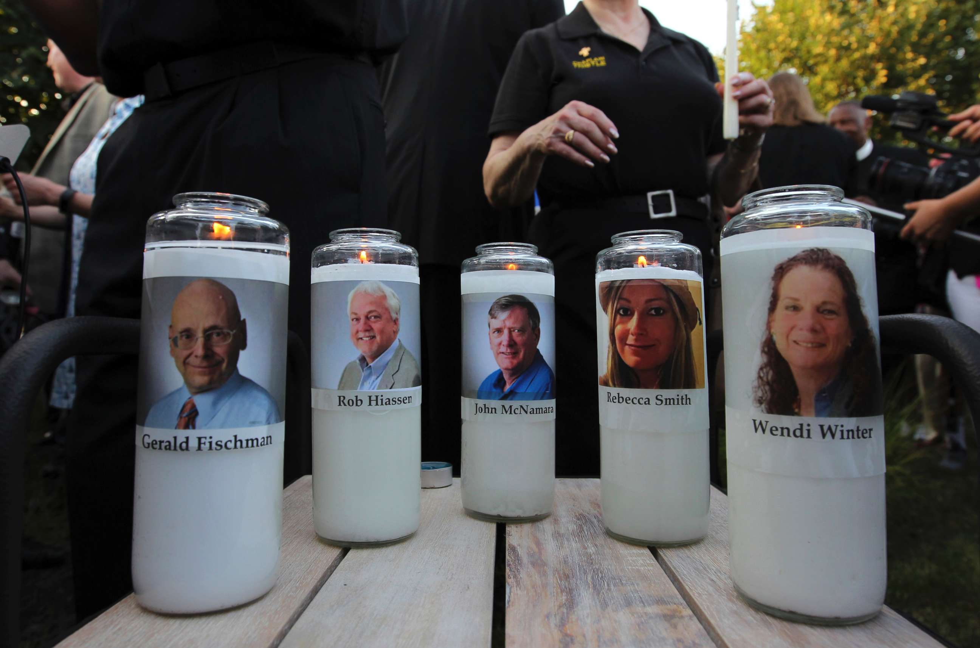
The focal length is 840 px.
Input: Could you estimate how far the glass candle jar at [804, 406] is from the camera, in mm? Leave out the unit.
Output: 400
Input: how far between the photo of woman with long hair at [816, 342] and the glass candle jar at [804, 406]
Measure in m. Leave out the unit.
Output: 0.031
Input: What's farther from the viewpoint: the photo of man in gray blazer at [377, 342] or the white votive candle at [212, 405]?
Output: photo of man in gray blazer
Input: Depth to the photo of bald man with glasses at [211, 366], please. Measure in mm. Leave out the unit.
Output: 416
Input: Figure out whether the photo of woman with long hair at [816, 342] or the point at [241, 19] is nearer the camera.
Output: photo of woman with long hair at [816, 342]
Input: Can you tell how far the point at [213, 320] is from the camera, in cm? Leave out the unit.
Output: 41.6
